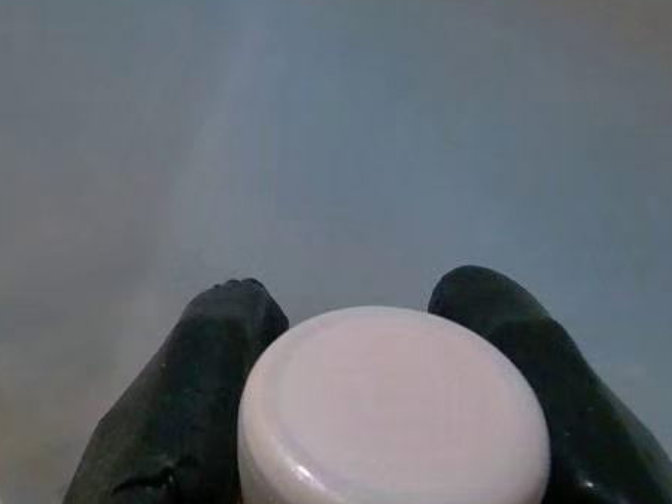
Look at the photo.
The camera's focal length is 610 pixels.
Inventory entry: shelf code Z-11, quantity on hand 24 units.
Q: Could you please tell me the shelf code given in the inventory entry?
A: The shelf code is Z-11.
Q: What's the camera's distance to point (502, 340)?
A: Approx. 7.4 cm.
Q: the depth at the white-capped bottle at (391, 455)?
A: Approx. 5.5 cm.
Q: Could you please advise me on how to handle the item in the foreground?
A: Please hold it evenly from both sides with gentle, steady pressure, as its smooth surface could slip.
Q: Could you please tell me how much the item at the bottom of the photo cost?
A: I'm sorry, but I can't tell its price from the photo.
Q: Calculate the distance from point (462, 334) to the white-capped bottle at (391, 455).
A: Approx. 1.8 cm.
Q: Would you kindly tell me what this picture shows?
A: The picture shows a pale, pinkish-white round object with a smooth flat top, between two dark gripper fingers against a blurry grey-blue surface.
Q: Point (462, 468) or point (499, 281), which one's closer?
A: Point (462, 468).
